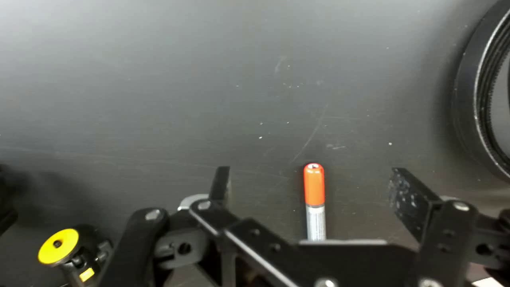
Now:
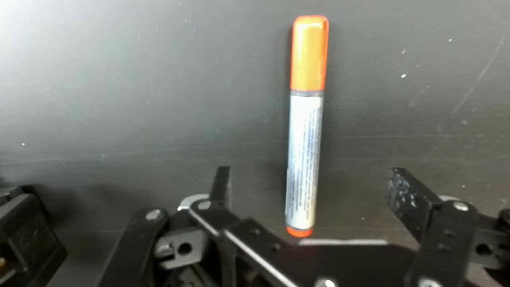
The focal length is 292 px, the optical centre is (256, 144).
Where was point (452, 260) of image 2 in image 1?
on the gripper
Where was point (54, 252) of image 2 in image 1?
[9, 214]
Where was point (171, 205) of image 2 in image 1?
[101, 193]
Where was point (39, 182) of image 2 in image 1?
[5, 164]
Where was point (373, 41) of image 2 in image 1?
[243, 112]
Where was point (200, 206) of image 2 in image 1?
on the gripper
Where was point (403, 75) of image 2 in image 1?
[261, 135]
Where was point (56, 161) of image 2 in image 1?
[20, 151]
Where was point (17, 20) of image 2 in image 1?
[10, 56]
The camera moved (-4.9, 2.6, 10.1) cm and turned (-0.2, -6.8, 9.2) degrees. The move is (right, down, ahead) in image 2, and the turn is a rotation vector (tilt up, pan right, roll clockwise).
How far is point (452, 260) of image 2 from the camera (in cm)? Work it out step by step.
In image 1: it moves with the camera, so can't triangulate
Depth by eye ≈ 8.0 cm
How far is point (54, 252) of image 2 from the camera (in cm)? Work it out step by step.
In image 1: (9, 214)
Lens distortion: small
Corrected for the turn = (9, 214) rotated by (0.2, 6.8, -9.2) degrees = (76, 240)
Disparity in x = 76 - 54 = 22 px
Pixels from centre = 76 - 256 = -180 px
Depth = (focal length × move right - pixels from centre × move ahead) / disparity = (292 × (-4.9) - (-180) × 10.1) / 22 = (-1430.8 - (-1818)) / 22 = 387.2 / 22 = 17.6 cm
